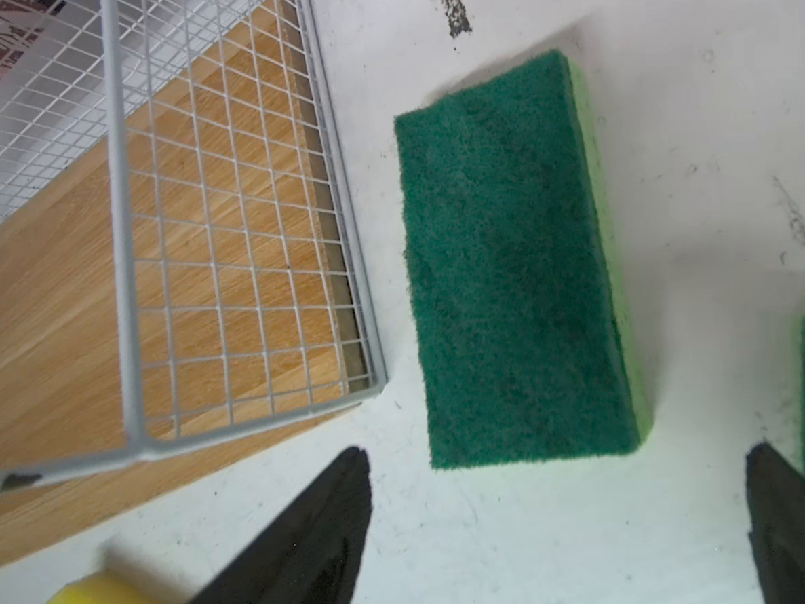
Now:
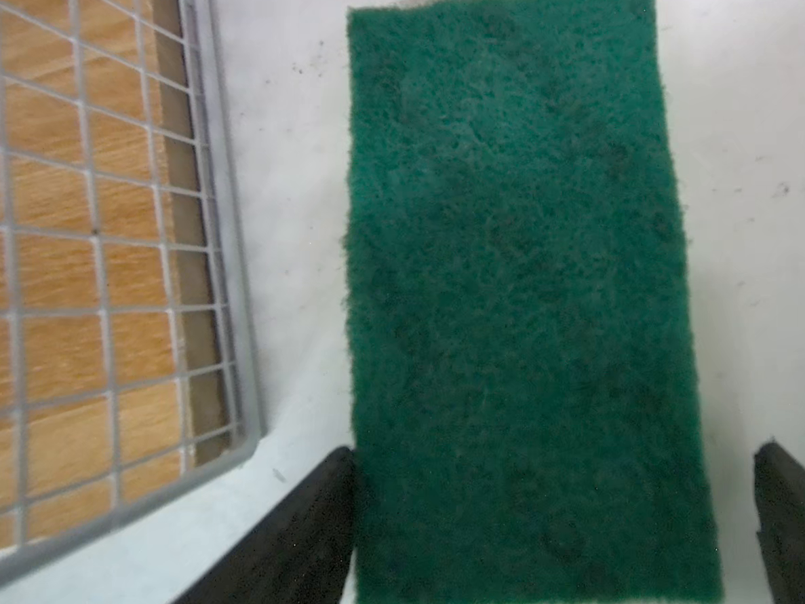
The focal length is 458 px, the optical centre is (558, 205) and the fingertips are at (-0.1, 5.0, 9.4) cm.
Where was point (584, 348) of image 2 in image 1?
[537, 298]
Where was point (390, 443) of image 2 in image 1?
[438, 368]
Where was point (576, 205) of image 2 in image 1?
[525, 209]
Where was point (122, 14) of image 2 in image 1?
[290, 148]
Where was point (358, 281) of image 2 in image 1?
[413, 276]
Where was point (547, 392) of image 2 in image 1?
[518, 328]
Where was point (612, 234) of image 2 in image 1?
[548, 223]
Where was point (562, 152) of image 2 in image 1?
[515, 176]
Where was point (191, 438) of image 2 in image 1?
[345, 378]
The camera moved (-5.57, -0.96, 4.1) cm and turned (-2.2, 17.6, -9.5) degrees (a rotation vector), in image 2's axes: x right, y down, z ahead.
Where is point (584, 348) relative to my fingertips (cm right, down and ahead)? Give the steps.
In image 1: (537, 298)
Lens distortion: small
Without the rotation = (537, 298) rotated by (2.2, -17.6, 9.5) degrees = (376, 268)
Disparity in x = 376 - 584 = -208 px
Pixels from centre = 376 - 558 = -182 px
Depth = (focal length * move right - pixels from centre * move ahead) / disparity = (458 * (-5.57) - (-182) * 4.1) / (-208) = (-2551.06 - (-746.2)) / (-208) = -1804.86 / (-208) = 8.7 cm
Right of the camera: about 0.5 cm
Down from the camera: about 2.5 cm
Offset = (right, down, depth) - fingertips = (0.5, 2.5, 8.7) - (-0.1, 5.0, 9.4) = (0.6, -2.5, -0.7) cm
Between the fingers? no
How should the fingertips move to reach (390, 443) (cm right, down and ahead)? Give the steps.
In image 1: (438, 368)
Lens distortion: small
Without the rotation = (438, 368) rotated by (2.2, -17.6, 9.5) degrees = (243, 334)
Disparity in x = 243 - 390 = -147 px
Pixels from centre = 243 - 558 = -315 px
Depth = (focal length * move right - pixels from centre * move ahead) / disparity = (458 * (-5.57) - (-315) * 4.1) / (-147) = (-2551.06 - (-1291.5)) / (-147) = -1259.56 / (-147) = 8.6 cm
Right of the camera: about -3.1 cm
Down from the camera: about 4.2 cm
Offset = (right, down, depth) - fingertips = (-3.1, 4.2, 8.6) - (-0.1, 5.0, 9.4) = (-3.0, -0.8, -0.8) cm
Between the fingers? maybe
